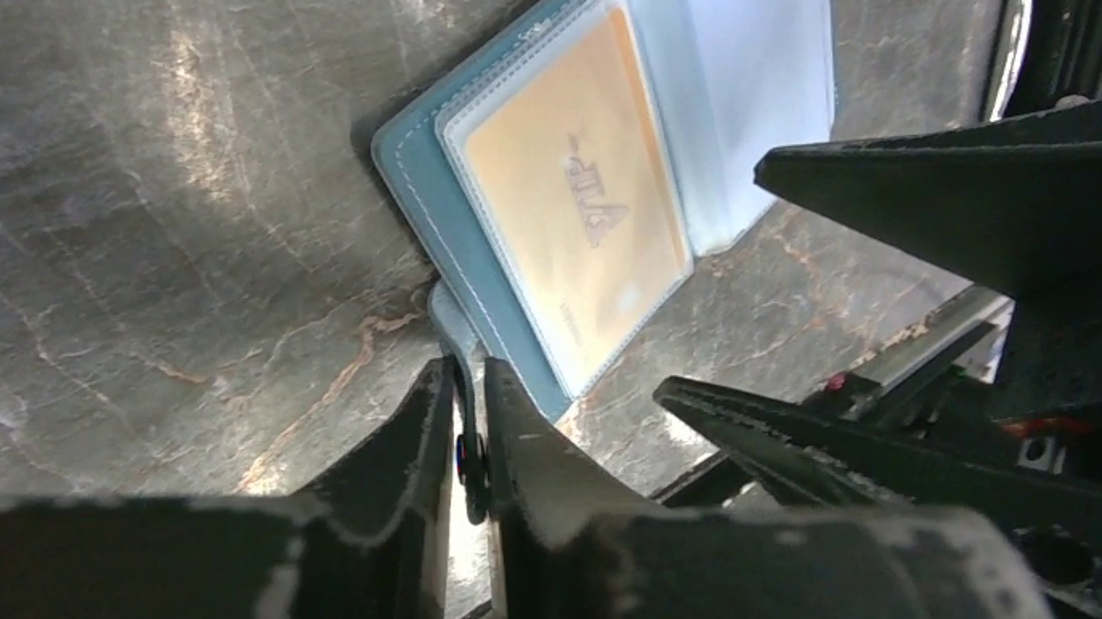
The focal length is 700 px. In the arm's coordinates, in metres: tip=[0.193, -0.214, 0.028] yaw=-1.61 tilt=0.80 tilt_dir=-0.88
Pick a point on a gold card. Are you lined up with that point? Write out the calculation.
Gold card: at (563, 157)
Spot straight below the gripper: (412, 340)
Offset right in the picture ≈ 0.037 m
Offset up in the picture ≈ 0.040 m
Picture right, in the arm's axes = (cos(yaw), sin(yaw)) = (cos(-1.61), sin(-1.61)) = (-0.039, -0.999)
Picture up, in the arm's axes = (-sin(yaw), cos(yaw)) = (0.999, -0.039)
Move = offset right × picture right + offset up × picture up = 0.037 × (-0.039, -0.999) + 0.040 × (0.999, -0.039) = (0.039, -0.039) m
Goal = tip + move = (0.193, -0.214) + (0.039, -0.039) = (0.232, -0.253) m
Distance to move = √(0.039² + (-0.039)²) = 0.055 m
Lined up (within 0.02 m)? 0.055 ≥ 0.02, so no
